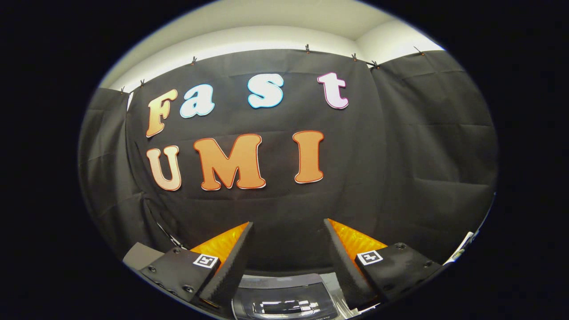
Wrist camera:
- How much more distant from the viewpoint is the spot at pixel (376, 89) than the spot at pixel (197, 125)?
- 16 centimetres
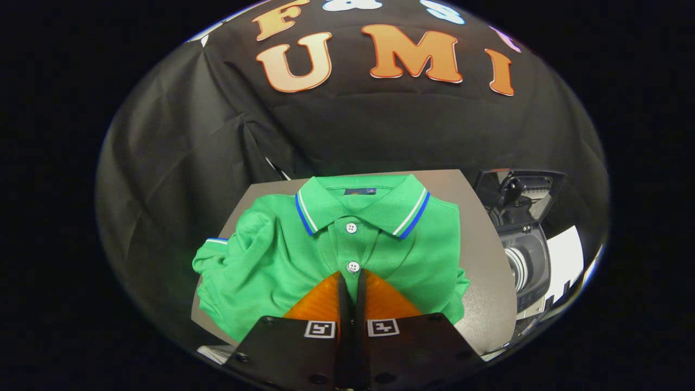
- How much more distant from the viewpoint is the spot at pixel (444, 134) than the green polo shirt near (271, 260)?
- 48 centimetres
